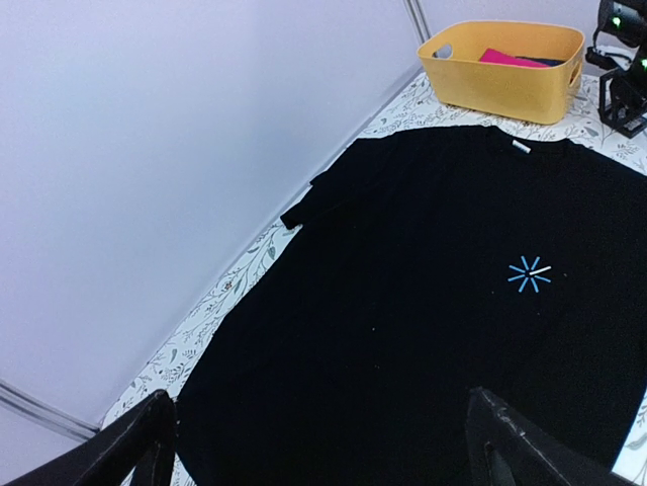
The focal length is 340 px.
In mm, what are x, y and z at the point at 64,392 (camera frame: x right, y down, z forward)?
(-445, 266, 443)

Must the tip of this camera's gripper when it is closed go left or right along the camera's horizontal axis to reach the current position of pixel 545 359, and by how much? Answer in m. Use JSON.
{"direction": "right", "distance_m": 0.224}

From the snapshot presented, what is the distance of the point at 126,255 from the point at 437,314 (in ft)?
1.485

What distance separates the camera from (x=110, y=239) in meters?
0.457

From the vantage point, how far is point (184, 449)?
38.6cm

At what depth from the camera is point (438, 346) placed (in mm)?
345

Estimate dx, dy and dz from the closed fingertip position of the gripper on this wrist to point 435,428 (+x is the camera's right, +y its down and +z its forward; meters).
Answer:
(0.112, 0.134, 0.196)

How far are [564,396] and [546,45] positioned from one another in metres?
0.627

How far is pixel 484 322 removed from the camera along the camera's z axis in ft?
1.109

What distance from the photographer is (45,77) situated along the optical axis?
0.328 metres

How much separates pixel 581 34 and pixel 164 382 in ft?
3.034

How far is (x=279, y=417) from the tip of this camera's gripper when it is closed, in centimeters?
32.1

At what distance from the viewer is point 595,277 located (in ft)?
0.980

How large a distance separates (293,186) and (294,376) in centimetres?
37.2

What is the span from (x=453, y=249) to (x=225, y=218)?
14.70 inches

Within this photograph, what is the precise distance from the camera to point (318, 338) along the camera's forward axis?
42.0 cm

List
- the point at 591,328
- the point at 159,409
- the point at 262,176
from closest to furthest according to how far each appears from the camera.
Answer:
the point at 159,409, the point at 591,328, the point at 262,176

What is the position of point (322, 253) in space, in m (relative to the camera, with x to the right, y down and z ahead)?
(0.004, 0.022, 0.510)

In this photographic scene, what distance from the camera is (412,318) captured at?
38.2 cm

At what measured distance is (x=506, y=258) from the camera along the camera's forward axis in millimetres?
372

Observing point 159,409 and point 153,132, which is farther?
point 153,132

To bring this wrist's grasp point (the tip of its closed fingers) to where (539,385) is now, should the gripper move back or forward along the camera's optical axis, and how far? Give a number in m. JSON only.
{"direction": "forward", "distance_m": 0.174}

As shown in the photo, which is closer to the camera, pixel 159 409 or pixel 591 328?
pixel 159 409

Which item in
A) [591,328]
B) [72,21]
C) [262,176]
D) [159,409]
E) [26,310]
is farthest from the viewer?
[262,176]

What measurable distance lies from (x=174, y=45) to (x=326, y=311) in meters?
0.450

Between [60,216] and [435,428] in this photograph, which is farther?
[60,216]

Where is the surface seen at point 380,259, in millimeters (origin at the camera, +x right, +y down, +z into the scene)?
(80, 28, 456)
